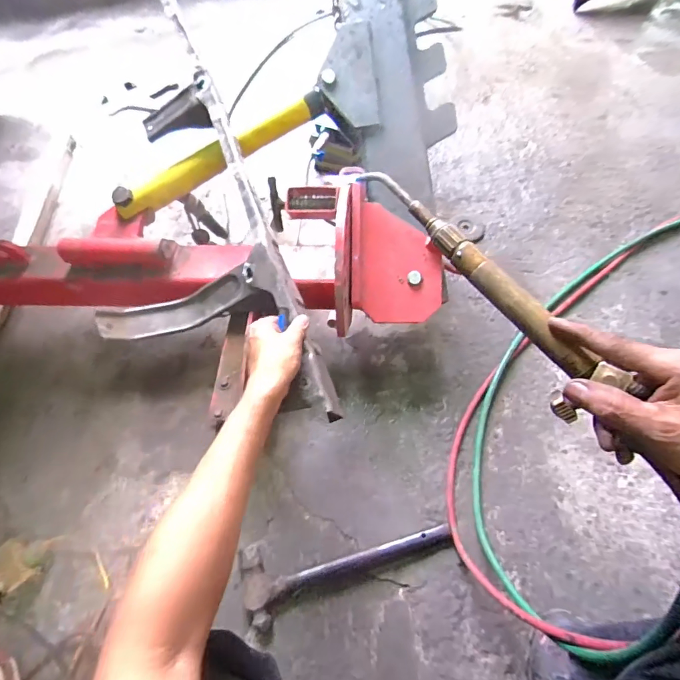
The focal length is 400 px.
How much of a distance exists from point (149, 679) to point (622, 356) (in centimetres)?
39.5

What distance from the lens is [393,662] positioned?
630 millimetres

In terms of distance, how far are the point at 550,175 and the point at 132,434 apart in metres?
1.220

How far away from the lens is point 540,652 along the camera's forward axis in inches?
23.55

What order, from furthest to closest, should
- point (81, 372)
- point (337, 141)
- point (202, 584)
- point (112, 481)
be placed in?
point (337, 141) → point (81, 372) → point (112, 481) → point (202, 584)

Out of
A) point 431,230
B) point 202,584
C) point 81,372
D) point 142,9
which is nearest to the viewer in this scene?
point 202,584

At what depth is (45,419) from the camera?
0.841 meters

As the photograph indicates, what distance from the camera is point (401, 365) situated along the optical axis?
81.9 centimetres

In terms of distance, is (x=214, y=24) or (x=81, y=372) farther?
(x=214, y=24)

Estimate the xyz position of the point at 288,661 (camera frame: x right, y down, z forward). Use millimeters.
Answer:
(-83, 514, 639)

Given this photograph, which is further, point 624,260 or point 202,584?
point 624,260

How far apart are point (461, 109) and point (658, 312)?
775 mm

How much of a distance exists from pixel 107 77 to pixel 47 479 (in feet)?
4.431

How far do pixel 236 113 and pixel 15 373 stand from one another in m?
0.961

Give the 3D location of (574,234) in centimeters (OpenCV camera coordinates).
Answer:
(58.7, -26.4, 100.3)

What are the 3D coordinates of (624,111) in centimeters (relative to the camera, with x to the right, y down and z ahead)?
(84.5, -67.8, 118.6)

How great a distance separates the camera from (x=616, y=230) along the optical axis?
0.980 meters

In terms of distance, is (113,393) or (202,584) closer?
(202,584)

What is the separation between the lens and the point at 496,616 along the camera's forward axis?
64.2 centimetres

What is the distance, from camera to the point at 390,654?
635 mm

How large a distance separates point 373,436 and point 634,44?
63.48 inches

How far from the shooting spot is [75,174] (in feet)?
3.951

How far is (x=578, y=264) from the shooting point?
943 mm
